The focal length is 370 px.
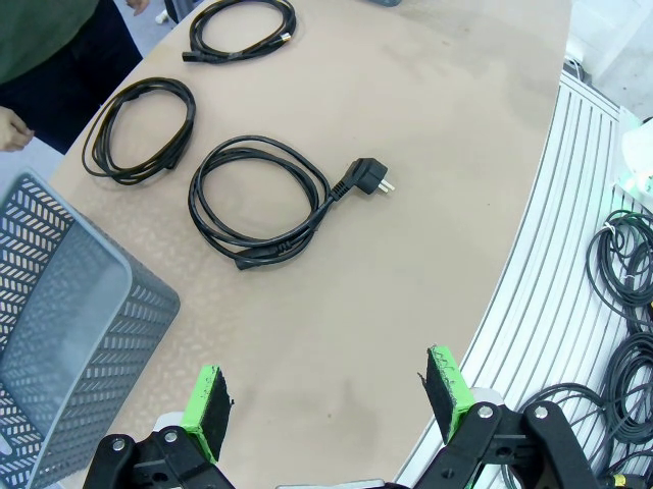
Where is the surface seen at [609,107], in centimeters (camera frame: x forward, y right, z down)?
(62.2, 65.3, -32.7)

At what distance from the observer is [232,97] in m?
0.455

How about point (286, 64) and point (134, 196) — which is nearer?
point (134, 196)

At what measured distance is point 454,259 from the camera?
39.6 centimetres

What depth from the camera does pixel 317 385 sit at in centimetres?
36.4

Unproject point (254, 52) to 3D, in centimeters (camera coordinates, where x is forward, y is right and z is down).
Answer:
(46.2, -10.0, -27.7)

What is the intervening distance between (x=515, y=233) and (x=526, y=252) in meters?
0.177

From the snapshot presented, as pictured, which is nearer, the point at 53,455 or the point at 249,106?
the point at 53,455

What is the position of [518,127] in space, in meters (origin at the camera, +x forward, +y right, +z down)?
(0.440, 0.265, -0.167)

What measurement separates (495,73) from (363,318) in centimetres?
40.3

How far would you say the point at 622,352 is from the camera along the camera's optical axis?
47.5cm

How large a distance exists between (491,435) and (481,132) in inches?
17.27

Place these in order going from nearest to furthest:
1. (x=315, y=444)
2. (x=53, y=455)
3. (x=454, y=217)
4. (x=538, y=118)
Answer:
(x=53, y=455) → (x=315, y=444) → (x=454, y=217) → (x=538, y=118)

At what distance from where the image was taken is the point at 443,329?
37.6cm

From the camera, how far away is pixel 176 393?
14.20 inches

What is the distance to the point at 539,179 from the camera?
1.884 feet

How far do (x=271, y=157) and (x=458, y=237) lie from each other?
0.235 m

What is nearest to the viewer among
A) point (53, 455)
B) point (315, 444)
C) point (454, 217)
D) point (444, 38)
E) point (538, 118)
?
point (53, 455)

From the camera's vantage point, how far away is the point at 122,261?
0.265m

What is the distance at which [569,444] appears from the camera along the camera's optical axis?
71mm

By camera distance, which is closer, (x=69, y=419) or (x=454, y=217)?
(x=69, y=419)

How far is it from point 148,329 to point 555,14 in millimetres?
844

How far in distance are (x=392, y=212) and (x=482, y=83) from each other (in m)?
0.252
